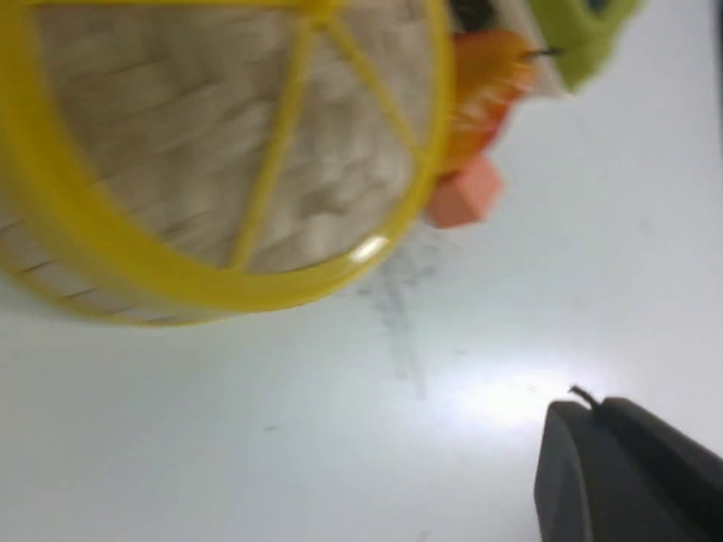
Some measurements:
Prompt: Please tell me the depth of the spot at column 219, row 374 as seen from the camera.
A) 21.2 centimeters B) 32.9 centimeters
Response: B

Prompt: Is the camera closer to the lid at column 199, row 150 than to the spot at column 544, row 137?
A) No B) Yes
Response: B

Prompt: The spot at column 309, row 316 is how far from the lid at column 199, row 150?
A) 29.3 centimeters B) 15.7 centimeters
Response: B

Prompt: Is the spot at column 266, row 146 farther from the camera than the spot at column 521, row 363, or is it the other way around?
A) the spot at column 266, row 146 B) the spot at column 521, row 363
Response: B

